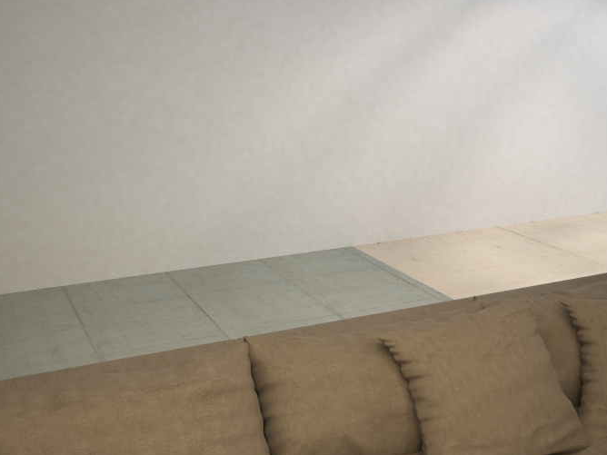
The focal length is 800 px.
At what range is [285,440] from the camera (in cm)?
191

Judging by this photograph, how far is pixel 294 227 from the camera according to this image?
505cm

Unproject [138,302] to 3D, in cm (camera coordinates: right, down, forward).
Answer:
(-86, 39, 425)

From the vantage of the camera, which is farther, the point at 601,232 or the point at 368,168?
the point at 601,232

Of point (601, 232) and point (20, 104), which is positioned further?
point (601, 232)

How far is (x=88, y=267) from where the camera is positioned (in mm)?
4560

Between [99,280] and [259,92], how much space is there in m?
1.43

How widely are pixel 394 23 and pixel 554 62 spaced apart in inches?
52.9

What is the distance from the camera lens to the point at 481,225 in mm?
5664

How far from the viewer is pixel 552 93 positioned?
5681 mm

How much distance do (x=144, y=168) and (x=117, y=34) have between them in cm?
78

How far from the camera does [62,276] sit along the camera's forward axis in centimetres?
451

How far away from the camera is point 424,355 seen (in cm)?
199

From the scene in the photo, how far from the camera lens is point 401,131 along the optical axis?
5221mm

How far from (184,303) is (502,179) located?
2.56 metres

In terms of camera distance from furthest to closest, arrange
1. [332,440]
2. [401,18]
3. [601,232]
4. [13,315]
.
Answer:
[601,232], [401,18], [13,315], [332,440]

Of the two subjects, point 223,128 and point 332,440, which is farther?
point 223,128

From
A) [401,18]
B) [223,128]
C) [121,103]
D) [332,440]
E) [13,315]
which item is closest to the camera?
[332,440]

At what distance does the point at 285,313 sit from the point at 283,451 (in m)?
2.17

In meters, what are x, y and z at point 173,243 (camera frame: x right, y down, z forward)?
(-0.76, 0.09, 4.74)

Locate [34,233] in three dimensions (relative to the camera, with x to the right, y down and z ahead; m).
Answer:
(-1.47, 0.03, 4.39)

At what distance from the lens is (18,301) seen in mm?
4275

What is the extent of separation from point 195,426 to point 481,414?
0.66 meters
